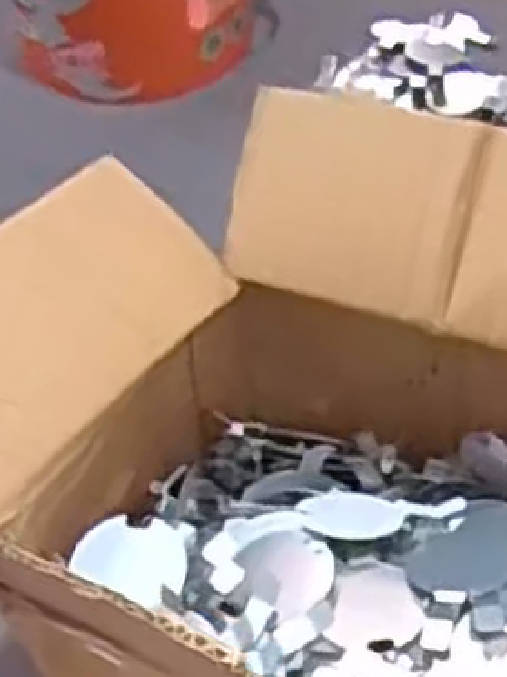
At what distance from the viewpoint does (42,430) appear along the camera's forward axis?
0.582 meters

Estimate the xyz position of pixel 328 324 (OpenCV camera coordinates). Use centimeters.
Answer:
(4.1, -0.7, 70.3)

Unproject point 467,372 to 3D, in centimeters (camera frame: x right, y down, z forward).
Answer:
(11.8, 1.9, 69.8)

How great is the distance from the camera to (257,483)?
715 millimetres

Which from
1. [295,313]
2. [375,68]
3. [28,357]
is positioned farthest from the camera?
[375,68]

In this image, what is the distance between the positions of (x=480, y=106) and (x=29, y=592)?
2.652 feet

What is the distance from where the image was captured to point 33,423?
0.583 m

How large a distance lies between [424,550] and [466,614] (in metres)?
0.063

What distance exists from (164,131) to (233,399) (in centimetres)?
70.2

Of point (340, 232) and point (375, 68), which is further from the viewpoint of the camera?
point (375, 68)

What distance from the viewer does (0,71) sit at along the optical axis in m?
1.390

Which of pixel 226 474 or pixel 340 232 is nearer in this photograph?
pixel 340 232

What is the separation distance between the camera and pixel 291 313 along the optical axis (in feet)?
2.299

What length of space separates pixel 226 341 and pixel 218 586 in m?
0.155

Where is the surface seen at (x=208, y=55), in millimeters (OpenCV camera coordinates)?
(-42, -264, 1229)

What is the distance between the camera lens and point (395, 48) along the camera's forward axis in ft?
4.132

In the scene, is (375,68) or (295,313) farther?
(375,68)

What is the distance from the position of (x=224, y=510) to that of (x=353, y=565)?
0.096 meters

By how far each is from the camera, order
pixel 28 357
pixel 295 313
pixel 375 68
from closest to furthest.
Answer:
pixel 28 357 → pixel 295 313 → pixel 375 68

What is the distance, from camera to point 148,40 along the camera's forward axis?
1.205 meters

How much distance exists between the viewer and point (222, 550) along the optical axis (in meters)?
0.621

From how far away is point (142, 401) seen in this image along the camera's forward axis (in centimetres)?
64.4

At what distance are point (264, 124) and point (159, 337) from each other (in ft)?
0.419
